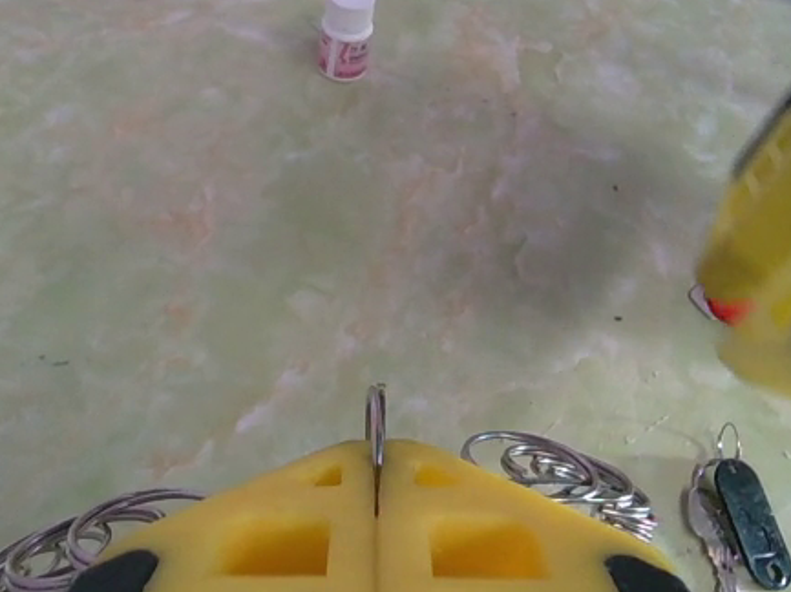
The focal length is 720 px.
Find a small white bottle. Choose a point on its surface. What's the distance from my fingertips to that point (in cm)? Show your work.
Where the fingertips would meet: pixel (377, 434), depth ~ 9.5 cm
Small white bottle: pixel (346, 28), depth ~ 38.9 cm
Ahead = object depth - fingertip depth = 38.9 - 9.5 = 29.4 cm
Right of the fingertips ~ -1.4 cm
Down from the fingertips ~ -12.8 cm
Distance = sqrt(ahead**2 + right**2 + down**2) = sqrt(29.4**2 + (-1.4)**2 + (-12.8)**2) = 32.1 cm
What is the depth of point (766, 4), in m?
0.536
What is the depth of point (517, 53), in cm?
45.6
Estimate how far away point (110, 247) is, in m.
0.327
